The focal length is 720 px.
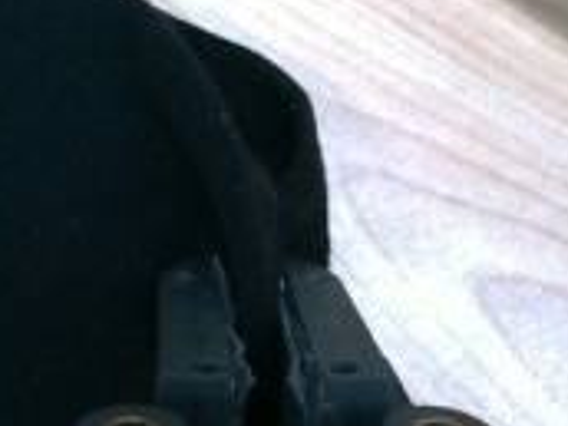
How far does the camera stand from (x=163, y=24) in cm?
10.8

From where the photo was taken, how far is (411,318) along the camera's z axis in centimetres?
12.3

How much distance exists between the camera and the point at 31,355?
3.96 inches

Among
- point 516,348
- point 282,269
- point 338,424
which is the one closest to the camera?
point 338,424

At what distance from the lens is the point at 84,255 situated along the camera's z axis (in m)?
0.103

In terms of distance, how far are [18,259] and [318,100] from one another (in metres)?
0.058

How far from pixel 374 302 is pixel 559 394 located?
3.3 centimetres

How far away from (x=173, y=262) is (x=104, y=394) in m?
0.022

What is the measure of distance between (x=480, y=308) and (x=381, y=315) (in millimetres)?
16

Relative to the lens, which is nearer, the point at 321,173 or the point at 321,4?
the point at 321,173

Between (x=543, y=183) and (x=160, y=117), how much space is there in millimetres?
66

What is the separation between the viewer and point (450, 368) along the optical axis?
122mm

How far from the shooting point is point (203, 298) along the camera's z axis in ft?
0.293

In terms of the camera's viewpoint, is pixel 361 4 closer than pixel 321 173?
No

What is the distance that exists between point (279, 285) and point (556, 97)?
0.219 feet

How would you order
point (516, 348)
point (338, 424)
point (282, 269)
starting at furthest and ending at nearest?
1. point (516, 348)
2. point (282, 269)
3. point (338, 424)

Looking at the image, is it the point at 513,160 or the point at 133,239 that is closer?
the point at 133,239

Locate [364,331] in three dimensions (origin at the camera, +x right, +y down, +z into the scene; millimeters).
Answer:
(9, 13, 82)

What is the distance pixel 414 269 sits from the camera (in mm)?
125

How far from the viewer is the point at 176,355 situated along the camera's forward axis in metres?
0.076

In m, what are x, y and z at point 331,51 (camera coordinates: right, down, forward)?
(0.008, -0.028, 0.131)

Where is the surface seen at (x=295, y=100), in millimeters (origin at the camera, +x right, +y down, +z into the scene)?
(1, -17, 113)

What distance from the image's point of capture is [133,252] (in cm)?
10.3
